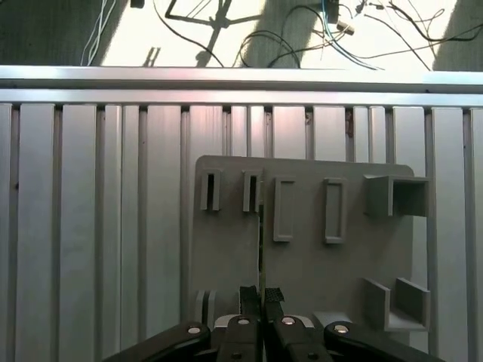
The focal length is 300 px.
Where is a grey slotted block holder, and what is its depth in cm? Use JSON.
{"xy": [337, 228], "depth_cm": 26.9}
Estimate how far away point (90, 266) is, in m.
0.28
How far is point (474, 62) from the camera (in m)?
1.17
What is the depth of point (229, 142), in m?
0.29
